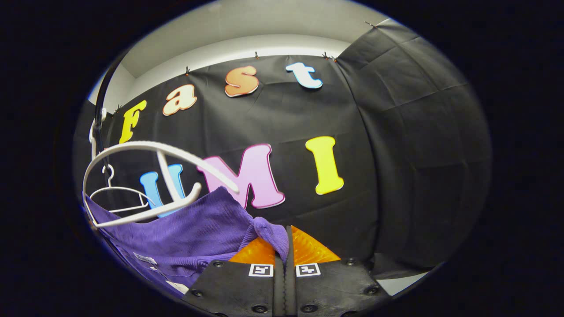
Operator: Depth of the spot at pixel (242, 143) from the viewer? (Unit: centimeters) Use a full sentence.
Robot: The z-distance from the camera to the spot at pixel (242, 143) is 61cm.
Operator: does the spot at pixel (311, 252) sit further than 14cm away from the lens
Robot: No
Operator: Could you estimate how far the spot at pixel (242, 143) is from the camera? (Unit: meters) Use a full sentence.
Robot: Looking through the camera, the spot at pixel (242, 143) is about 0.61m away.
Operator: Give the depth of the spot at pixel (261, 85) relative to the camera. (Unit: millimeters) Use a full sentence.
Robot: The estimated depth of the spot at pixel (261, 85) from the camera is 669mm.
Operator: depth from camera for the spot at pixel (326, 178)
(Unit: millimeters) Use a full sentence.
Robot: The spot at pixel (326, 178) sits 646mm from the camera.
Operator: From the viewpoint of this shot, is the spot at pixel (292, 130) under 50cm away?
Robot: No
